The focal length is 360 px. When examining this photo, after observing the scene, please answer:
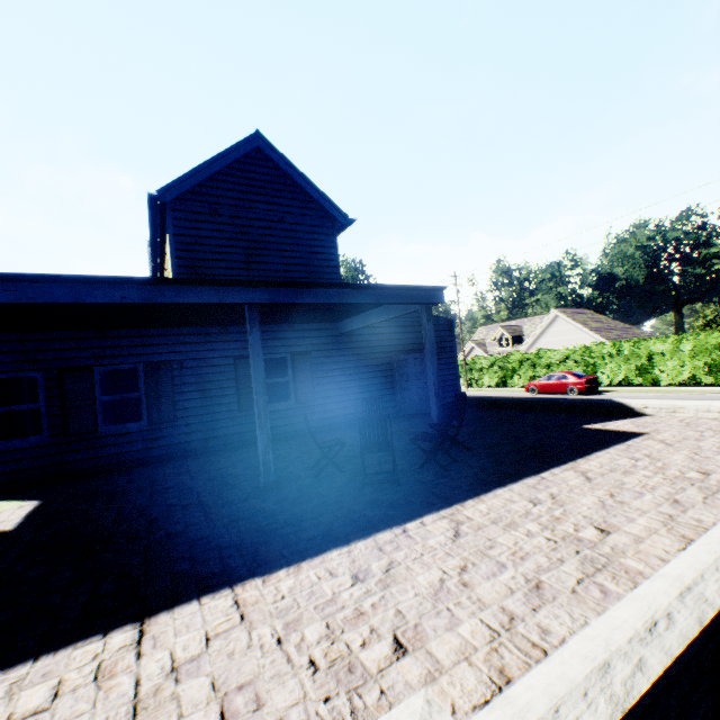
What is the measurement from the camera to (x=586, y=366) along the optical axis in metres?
27.9

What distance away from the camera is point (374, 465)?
22.6 ft

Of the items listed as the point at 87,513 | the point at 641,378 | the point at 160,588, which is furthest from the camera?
the point at 641,378

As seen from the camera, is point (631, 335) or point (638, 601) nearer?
point (638, 601)

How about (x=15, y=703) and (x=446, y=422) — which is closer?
(x=15, y=703)

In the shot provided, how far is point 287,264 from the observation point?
11562mm

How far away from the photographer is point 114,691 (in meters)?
2.26

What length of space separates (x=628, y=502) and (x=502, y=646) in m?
2.90

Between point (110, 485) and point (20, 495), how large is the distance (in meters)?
1.79

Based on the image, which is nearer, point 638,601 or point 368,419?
point 638,601

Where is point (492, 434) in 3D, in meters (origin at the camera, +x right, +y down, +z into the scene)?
(3.11, 1.76, 8.46)

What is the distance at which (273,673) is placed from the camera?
2275mm

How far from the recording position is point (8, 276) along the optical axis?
441cm

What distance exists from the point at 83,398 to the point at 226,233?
228 inches

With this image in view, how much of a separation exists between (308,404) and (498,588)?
9136mm

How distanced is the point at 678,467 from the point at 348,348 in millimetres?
9026

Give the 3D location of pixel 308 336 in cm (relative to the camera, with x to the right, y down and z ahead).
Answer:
(-167, -75, 1174)

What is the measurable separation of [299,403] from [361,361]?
2.67 meters

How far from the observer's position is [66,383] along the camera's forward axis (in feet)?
28.3

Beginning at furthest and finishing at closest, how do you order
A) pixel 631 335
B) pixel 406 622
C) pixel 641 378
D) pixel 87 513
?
pixel 631 335 → pixel 641 378 → pixel 87 513 → pixel 406 622

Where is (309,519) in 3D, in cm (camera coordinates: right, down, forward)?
(-65, 205, 464)

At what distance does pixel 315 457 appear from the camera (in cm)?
802

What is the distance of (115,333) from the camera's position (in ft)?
30.1
